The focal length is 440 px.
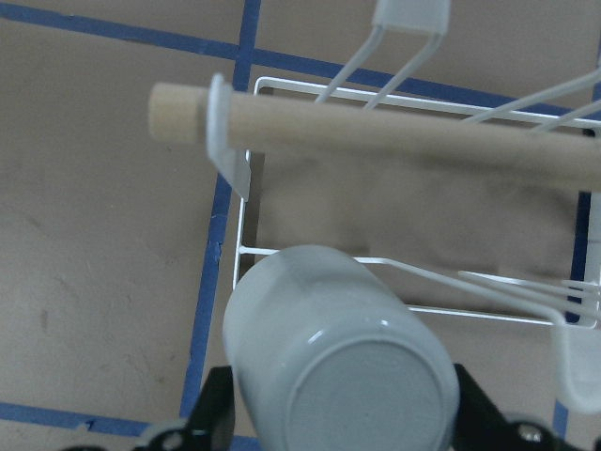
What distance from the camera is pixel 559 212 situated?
0.276 m

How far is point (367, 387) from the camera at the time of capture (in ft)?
0.379

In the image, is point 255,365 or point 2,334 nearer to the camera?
point 255,365

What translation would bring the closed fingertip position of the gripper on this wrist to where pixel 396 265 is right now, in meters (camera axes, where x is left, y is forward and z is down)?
(-0.046, 0.110, -0.033)

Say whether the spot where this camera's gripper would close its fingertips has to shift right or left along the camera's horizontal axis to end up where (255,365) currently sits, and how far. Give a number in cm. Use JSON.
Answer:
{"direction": "left", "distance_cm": 2.6}

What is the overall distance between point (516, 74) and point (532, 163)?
0.683 ft

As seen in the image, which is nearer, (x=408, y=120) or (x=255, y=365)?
(x=408, y=120)

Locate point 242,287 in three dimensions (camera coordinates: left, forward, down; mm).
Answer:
(26, 189, 27)

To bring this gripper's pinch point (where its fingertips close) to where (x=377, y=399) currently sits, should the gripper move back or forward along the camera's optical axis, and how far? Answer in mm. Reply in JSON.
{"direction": "back", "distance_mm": 45}

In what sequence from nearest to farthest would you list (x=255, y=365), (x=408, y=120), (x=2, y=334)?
(x=408, y=120) < (x=255, y=365) < (x=2, y=334)

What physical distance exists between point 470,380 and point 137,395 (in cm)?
20.5

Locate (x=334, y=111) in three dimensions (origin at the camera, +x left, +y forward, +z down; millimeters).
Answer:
(-7, 98, -26)

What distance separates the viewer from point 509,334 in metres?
0.276

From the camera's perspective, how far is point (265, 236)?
26.5 cm

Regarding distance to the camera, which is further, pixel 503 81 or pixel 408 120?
pixel 503 81

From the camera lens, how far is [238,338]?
15.8 centimetres

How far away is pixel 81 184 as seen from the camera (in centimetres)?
26.1

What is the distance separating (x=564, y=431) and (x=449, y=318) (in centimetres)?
10.6

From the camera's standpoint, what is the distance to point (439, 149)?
0.100m

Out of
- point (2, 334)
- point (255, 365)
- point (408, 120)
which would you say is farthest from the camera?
point (2, 334)

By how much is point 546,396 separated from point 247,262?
0.683 feet

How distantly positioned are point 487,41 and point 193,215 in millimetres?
213

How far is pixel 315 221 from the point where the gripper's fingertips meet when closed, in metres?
0.123

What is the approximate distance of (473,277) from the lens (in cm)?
27.3

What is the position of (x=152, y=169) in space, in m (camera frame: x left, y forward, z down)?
(0.090, 0.263, -0.034)

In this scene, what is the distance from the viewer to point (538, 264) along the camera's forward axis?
0.275 meters

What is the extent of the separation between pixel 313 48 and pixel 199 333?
0.614 feet
